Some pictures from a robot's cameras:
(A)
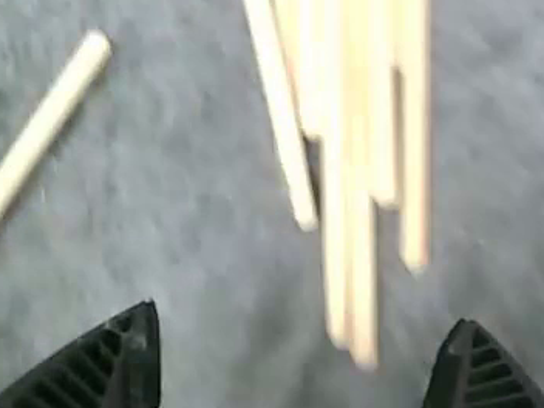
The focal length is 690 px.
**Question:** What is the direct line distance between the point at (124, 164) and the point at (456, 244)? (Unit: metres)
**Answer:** roughly 0.082 m

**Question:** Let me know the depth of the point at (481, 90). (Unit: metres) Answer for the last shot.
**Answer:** roughly 0.174 m

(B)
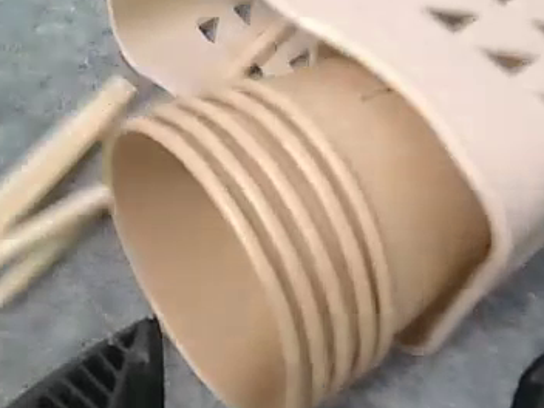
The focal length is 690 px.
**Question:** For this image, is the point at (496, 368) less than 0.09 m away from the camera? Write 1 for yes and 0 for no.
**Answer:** 0

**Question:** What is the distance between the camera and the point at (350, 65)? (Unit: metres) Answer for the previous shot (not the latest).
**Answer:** roughly 0.163 m

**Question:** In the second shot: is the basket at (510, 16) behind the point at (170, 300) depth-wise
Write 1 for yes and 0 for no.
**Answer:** 0

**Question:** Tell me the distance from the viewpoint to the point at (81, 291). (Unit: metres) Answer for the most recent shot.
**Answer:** roughly 0.188 m

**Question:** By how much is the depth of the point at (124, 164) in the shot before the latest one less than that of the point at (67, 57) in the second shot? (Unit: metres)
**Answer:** 0.074 m

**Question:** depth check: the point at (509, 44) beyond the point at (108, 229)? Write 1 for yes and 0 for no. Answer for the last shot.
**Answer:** 0

